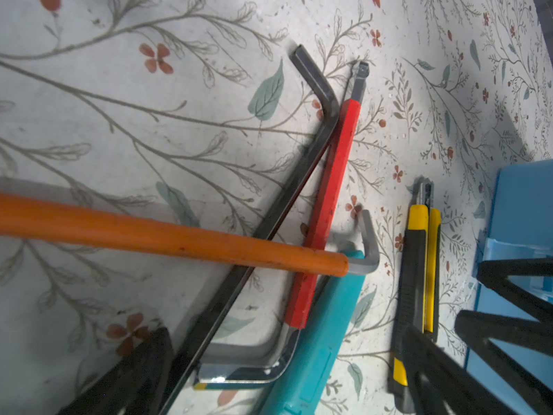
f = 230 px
I'm trying to figure out if the spot at (394, 222) or the spot at (58, 187) is closer to the camera. Which?
=> The spot at (58, 187) is the nearer one.
Is the orange-sleeved key at (133, 230) more remote from the camera than the spot at (534, 119)? Reply YES or NO.
=> NO.
Which one is closer to the lens, the spot at (295, 316) or the spot at (58, 361), in this image?
=> The spot at (58, 361) is nearer.
What depth does the camera see the spot at (106, 327) at (centimeters)? Round it.
=> It's 9 cm away.
What's the depth of the spot at (138, 309) in this frame (centimeters)? Round it.
=> Roughly 10 cm from the viewpoint.
